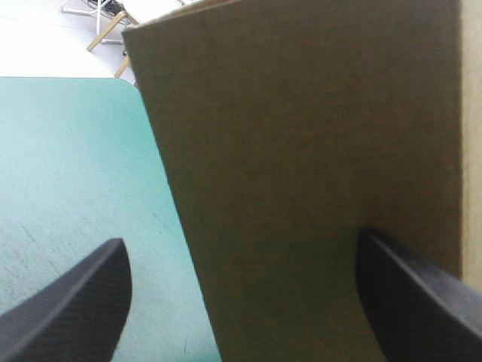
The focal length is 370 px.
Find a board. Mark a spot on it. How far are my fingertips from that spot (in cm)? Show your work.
Where the fingertips would meet: at (242, 260), depth ~ 12.0 cm
Board: at (301, 167), depth ~ 11.7 cm
Ahead = object depth - fingertip depth = 11.7 - 12.0 = -0.3 cm
Right of the fingertips ~ 1.8 cm
Down from the fingertips ~ -3.0 cm
Total distance = sqrt(ahead**2 + right**2 + down**2) = sqrt((-0.3)**2 + 1.8**2 + (-3.0)**2) = 3.5 cm
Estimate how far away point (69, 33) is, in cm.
271.7
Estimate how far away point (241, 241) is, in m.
0.136
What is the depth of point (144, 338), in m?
0.439
